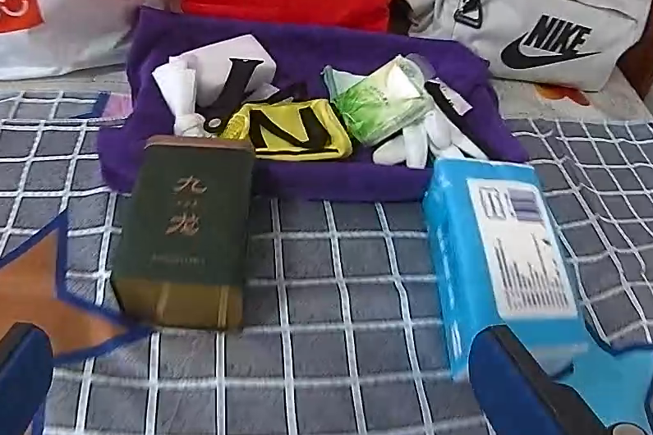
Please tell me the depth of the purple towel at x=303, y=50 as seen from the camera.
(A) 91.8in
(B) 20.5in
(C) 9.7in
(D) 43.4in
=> (B) 20.5in
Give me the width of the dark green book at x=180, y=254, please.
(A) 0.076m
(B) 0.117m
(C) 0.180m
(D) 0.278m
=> (A) 0.076m
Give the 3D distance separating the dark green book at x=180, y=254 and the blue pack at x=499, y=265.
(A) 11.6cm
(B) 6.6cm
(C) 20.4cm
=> (C) 20.4cm
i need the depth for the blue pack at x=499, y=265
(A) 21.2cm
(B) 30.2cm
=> (B) 30.2cm
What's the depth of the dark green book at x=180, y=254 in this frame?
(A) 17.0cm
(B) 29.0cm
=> (B) 29.0cm
